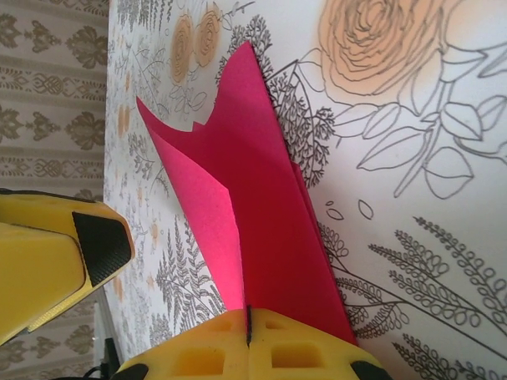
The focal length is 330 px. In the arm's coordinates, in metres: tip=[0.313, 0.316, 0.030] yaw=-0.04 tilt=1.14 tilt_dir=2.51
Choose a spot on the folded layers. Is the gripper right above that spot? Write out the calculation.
Folded layers: at (267, 217)
Going straight down, the gripper lands at: (280, 318)
Gap right in the picture ≈ -0.005 m
Gap up in the picture ≈ 0.031 m
Picture right, in the arm's axes = (cos(yaw), sin(yaw)) = (cos(-0.04), sin(-0.04)) = (0.999, -0.040)
Picture up, in the arm's axes = (-sin(yaw), cos(yaw)) = (0.040, 0.999)
Move = gap right × picture right + gap up × picture up = -0.005 × (0.999, -0.040) + 0.031 × (0.040, 0.999) = (-0.004, 0.031) m
Target = tip + move = (0.313, 0.316) + (-0.004, 0.031) = (0.309, 0.347) m
Length of the move = √((-0.004)² + 0.031²) = 0.031 m
Lined up (within 0.02 m)? 0.031 ≥ 0.02, so no
